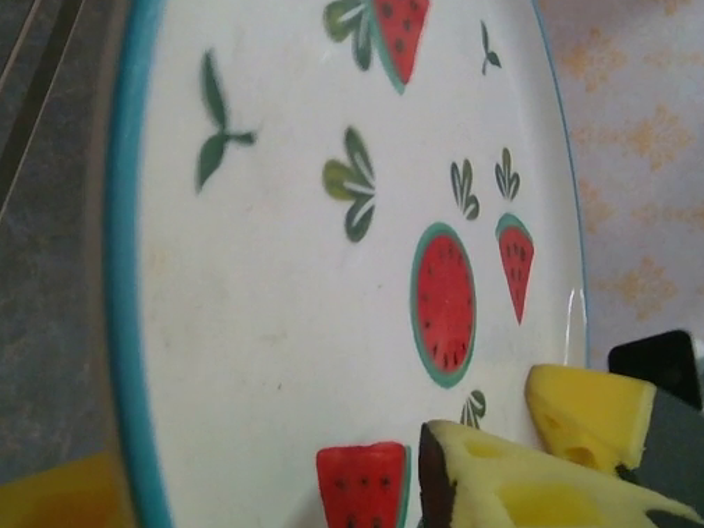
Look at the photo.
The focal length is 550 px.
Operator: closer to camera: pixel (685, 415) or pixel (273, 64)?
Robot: pixel (273, 64)
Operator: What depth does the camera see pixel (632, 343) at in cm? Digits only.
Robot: 27.2
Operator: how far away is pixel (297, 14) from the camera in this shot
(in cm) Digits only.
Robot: 9.3
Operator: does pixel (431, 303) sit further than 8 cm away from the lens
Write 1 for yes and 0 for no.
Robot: 1
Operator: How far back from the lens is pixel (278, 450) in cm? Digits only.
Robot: 8.3
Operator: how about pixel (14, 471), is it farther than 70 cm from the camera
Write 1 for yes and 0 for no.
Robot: 0
